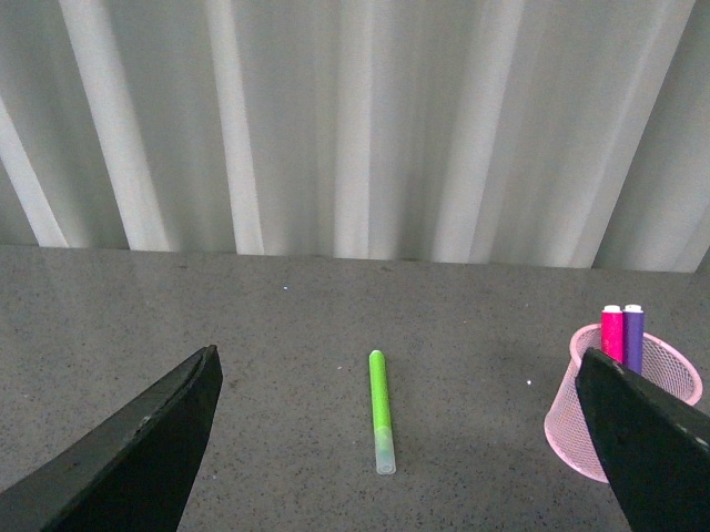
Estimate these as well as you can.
- dist the spot at column 122, row 81 to the green pen at column 379, row 411 (meters): 0.482
- the spot at column 70, row 356 or the spot at column 241, row 489 in front: spot at column 241, row 489
- the green pen at column 379, row 411 depth value (meters): 0.404
